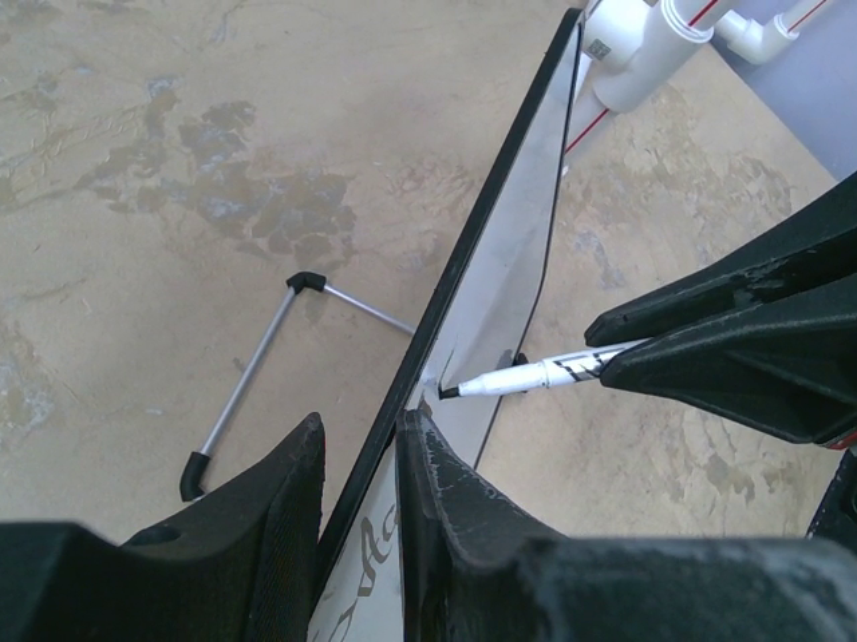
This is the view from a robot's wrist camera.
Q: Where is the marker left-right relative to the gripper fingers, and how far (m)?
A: I need to move sideways to line up with the marker, and the move is 0.066 m right.
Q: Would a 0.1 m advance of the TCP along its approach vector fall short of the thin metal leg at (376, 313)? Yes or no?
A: yes
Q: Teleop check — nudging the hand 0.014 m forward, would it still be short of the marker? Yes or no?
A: yes
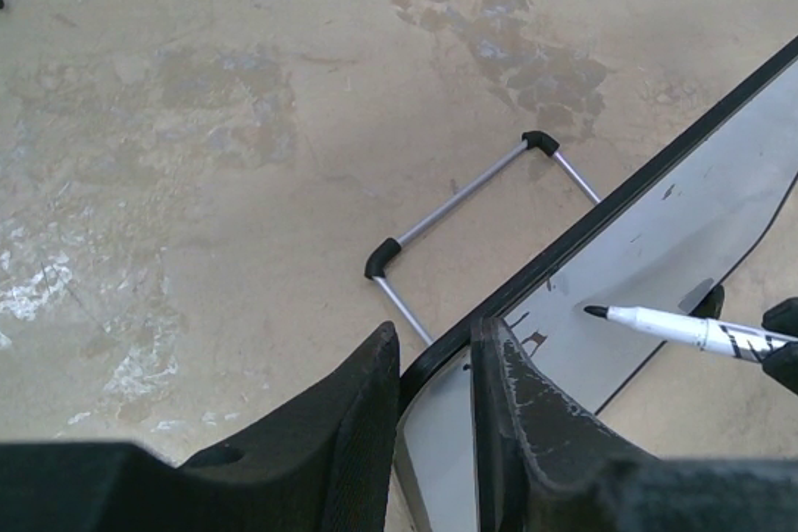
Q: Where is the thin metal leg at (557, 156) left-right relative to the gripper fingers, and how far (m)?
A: I need to move sideways to line up with the thin metal leg at (557, 156), and the move is 0.061 m right.
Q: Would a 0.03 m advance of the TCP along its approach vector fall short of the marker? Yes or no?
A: no
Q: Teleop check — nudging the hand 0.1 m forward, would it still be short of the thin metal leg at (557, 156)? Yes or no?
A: yes
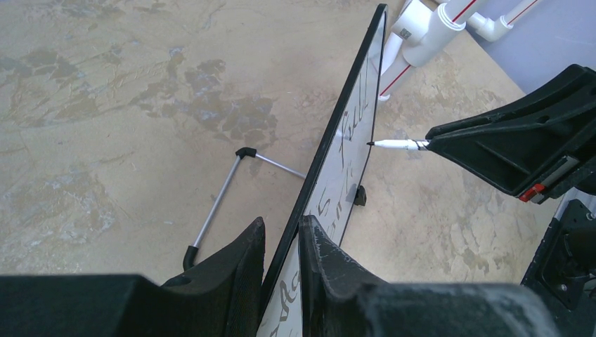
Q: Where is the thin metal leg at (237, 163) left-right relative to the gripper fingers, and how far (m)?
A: I need to move sideways to line up with the thin metal leg at (237, 163), and the move is 0.070 m left.
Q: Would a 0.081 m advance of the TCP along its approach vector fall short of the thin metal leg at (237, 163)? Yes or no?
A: yes
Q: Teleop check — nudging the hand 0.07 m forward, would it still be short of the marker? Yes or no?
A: yes
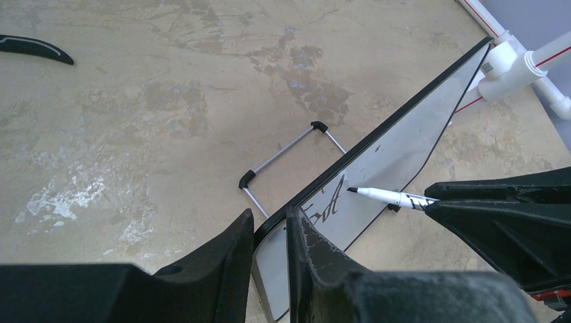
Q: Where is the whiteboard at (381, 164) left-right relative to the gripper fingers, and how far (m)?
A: I need to move sideways to line up with the whiteboard, and the move is 0.082 m right.
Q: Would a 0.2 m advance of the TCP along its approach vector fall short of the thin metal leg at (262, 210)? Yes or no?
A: no
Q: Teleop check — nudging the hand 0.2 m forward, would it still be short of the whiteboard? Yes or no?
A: no
